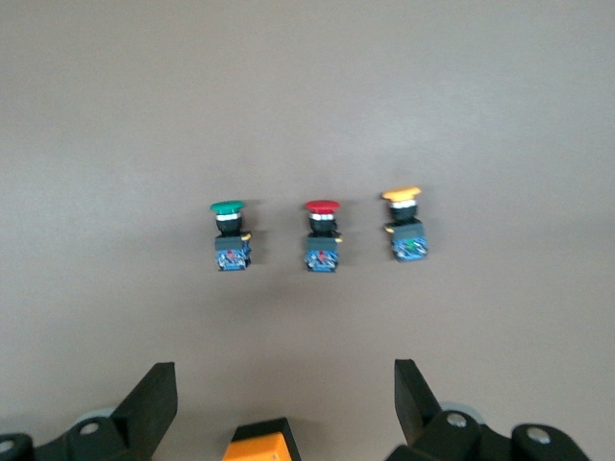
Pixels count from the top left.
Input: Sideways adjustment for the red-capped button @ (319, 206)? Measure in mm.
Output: 23 to the right
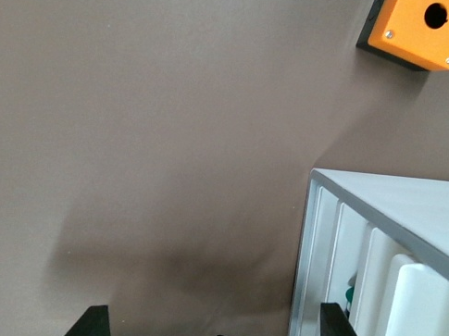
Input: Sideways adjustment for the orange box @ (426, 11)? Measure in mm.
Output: 182 to the right
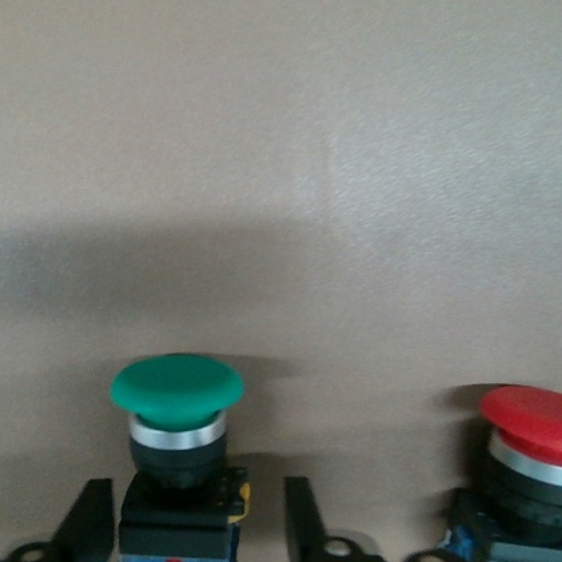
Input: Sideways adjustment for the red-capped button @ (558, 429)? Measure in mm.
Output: 99 to the right
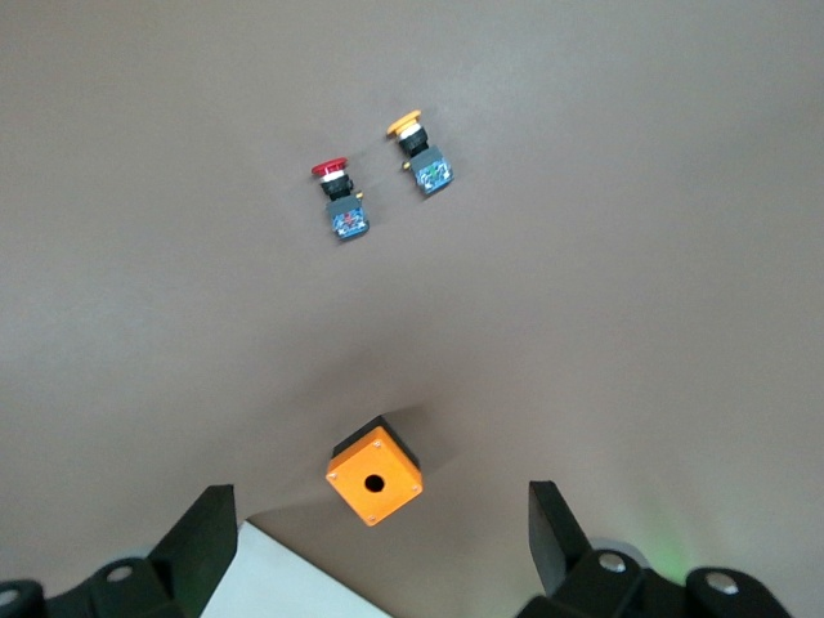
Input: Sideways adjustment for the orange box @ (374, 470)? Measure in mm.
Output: 29 to the left
